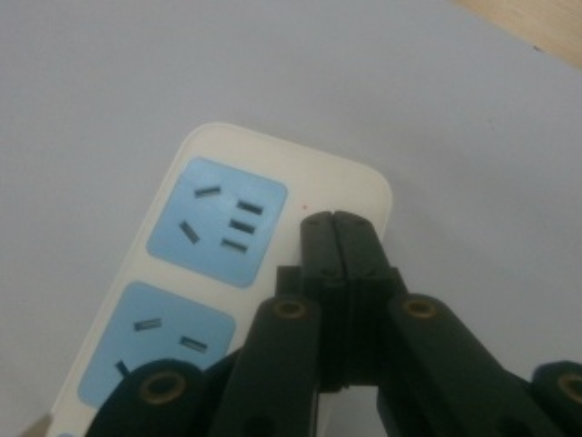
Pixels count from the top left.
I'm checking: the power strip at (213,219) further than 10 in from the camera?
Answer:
No.
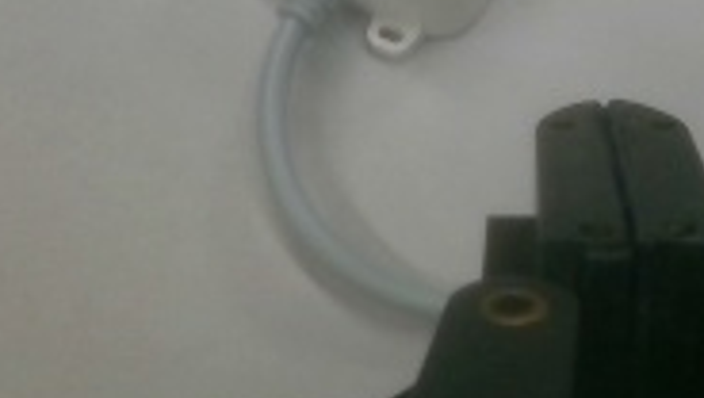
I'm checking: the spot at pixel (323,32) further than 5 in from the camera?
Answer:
Yes.
